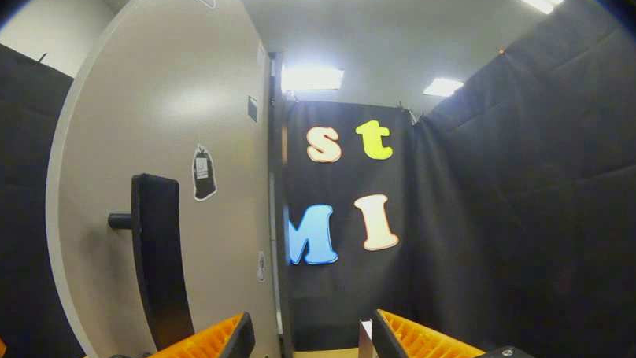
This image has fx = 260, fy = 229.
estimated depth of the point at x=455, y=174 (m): 0.954
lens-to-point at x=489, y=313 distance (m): 0.614
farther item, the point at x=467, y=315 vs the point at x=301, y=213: point at x=301, y=213
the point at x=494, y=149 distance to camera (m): 0.740
